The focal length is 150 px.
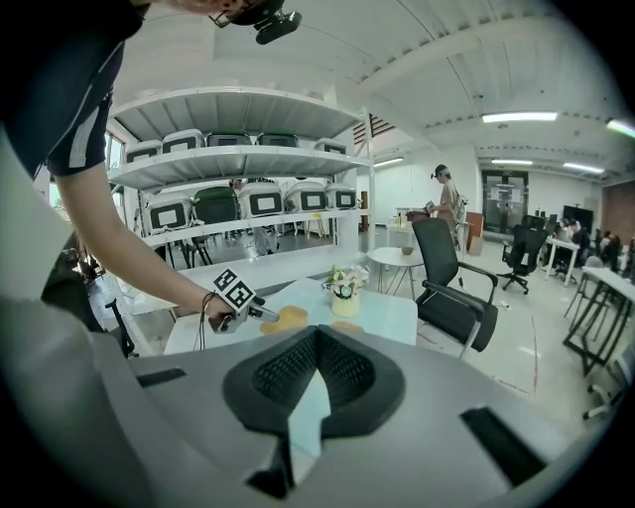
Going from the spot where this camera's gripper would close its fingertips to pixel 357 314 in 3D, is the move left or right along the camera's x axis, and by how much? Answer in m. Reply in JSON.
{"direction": "right", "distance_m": 0.166}

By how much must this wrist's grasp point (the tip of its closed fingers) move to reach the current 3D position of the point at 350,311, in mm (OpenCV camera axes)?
(133, 170, 420)

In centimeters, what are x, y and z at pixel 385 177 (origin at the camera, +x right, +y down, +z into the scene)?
(234.8, -254.3, 453.7)

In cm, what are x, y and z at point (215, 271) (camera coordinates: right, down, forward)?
(-82.8, 16.5, 108.1)

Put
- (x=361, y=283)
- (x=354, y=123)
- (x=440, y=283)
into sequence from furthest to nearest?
(x=354, y=123) > (x=440, y=283) > (x=361, y=283)

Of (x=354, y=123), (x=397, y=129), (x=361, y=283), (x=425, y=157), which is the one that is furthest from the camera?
(x=425, y=157)

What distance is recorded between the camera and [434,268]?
0.75 metres

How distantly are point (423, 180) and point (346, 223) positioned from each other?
3.79 m

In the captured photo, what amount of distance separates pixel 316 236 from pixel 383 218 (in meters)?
2.61

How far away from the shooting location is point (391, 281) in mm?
2089

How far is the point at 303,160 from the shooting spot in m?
0.98

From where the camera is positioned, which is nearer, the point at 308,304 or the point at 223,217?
the point at 308,304

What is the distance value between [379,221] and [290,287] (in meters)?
5.15

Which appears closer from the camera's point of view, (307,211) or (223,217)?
(223,217)

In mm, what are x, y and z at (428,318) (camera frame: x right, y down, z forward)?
(651, 397, 710)

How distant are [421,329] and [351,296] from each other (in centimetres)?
114.1

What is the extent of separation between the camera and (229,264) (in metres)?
1.24

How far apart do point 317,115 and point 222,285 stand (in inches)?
54.07

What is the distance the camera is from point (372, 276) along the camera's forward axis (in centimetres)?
147.5

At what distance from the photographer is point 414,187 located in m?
3.88

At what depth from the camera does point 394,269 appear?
2.45m

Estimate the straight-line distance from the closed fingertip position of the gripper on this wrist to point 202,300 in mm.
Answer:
354

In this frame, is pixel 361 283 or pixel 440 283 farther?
pixel 440 283

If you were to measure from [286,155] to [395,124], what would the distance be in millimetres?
2653

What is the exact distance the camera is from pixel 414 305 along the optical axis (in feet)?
1.78

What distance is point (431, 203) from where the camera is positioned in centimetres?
173.4

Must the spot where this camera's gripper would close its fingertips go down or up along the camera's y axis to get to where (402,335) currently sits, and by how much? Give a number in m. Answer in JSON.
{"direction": "down", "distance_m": 0.221}
